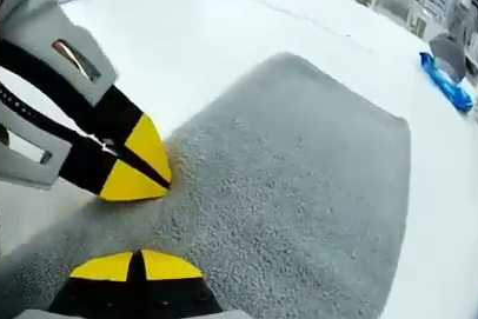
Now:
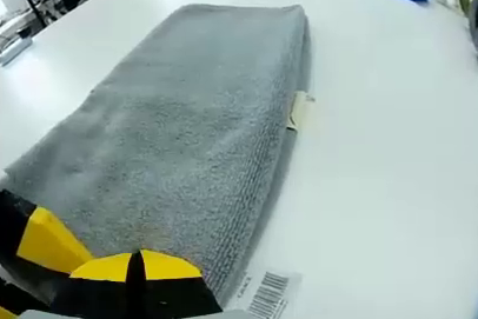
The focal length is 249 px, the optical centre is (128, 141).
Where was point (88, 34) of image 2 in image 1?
[154, 9]
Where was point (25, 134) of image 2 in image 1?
hidden
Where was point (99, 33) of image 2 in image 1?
[167, 12]
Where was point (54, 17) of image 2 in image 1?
out of view
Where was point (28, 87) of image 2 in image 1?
hidden
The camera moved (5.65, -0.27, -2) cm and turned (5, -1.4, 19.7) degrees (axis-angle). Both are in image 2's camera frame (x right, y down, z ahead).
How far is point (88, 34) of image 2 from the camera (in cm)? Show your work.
Match in image 1: (154, 9)
Lens distortion: too large to triangulate
Depth by eye ≈ 45.3 cm
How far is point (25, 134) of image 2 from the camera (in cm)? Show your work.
Match in image 1: hidden, so can't triangulate
Depth by eye ≈ 27.9 cm
